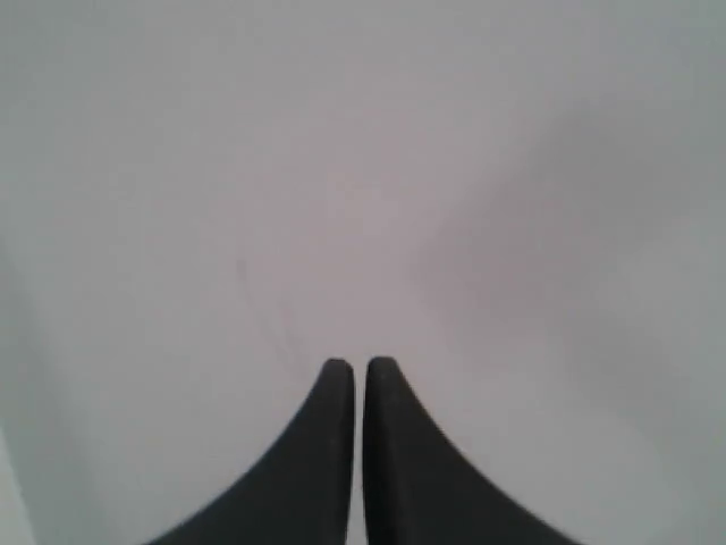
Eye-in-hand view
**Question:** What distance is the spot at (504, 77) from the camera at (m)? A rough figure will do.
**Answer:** 0.34 meters

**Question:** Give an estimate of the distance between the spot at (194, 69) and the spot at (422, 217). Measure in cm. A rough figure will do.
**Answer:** 18 centimeters

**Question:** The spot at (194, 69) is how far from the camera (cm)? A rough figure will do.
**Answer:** 37 centimeters

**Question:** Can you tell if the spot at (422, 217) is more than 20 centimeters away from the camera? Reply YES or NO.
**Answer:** YES

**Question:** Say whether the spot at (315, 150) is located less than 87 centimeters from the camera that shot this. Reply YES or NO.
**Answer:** YES

